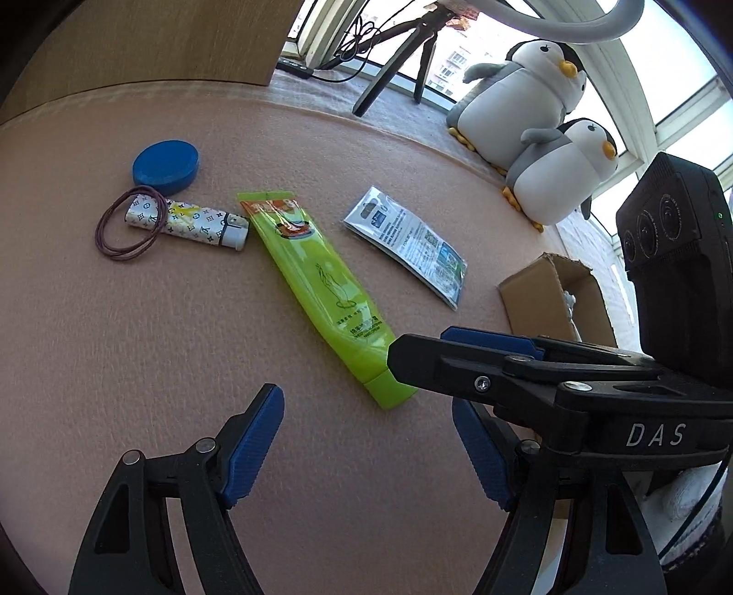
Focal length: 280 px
[request] what is the distance from camera to point (368, 80) minus the distance to the blue lid at (166, 166)
[reply] ~8.4 inches
[request] Between point (454, 160) and the patterned lighter at (190, 224), which is at greater depth?
[reply] point (454, 160)
[request] Between point (497, 365) and point (292, 284), which is nearer the lens?
[reply] point (497, 365)
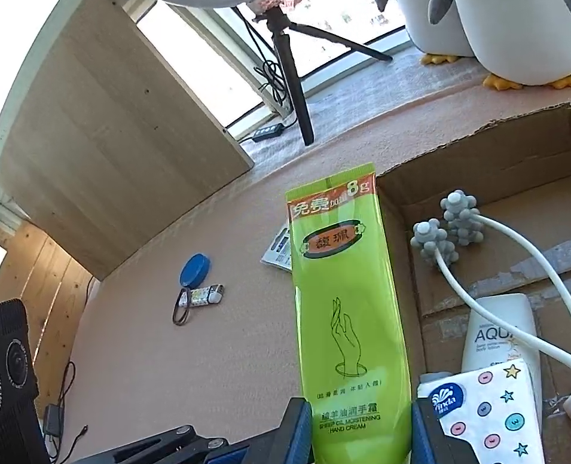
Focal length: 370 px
[request] what is the distance from camera to point (546, 54) minus the distance to the tissue pack at (494, 423)
[reply] ~5.4 inches
[request] Between the white bottle at (497, 335) and the knobbed massager at (464, 208), which is at greater depth?
[reply] the knobbed massager
[request] Between point (100, 336) and point (463, 432), which is nearer the lens?
[reply] point (463, 432)
